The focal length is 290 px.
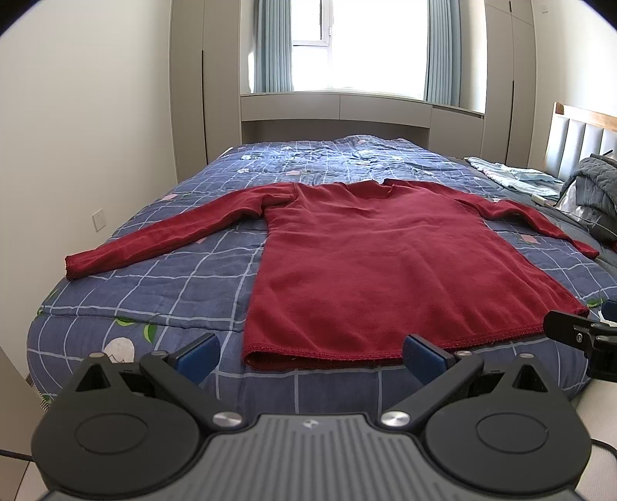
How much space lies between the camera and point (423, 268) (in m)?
0.314

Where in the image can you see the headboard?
(586, 139)

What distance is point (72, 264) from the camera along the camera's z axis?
302 mm

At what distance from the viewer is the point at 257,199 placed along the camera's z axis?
48.3 cm

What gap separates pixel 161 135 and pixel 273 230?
5.843ft

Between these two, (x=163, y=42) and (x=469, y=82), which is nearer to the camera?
(x=163, y=42)

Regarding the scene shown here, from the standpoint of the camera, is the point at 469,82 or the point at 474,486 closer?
the point at 474,486

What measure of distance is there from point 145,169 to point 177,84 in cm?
72.0

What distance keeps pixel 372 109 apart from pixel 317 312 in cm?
191.1

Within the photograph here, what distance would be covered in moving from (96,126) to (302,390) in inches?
60.33

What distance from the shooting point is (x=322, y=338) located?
23.4 centimetres

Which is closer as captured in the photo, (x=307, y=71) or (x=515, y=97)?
(x=515, y=97)

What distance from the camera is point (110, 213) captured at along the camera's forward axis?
1215 millimetres

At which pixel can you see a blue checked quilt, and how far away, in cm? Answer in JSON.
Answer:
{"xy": [162, 278], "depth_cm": 31.9}

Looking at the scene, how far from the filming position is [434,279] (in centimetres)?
29.0

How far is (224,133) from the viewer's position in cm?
181.9

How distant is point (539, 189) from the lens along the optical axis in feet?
3.113

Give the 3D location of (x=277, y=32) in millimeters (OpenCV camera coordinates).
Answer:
(-285, -1918, 1746)

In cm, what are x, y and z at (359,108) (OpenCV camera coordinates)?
(33.2, -109.2, 174.5)
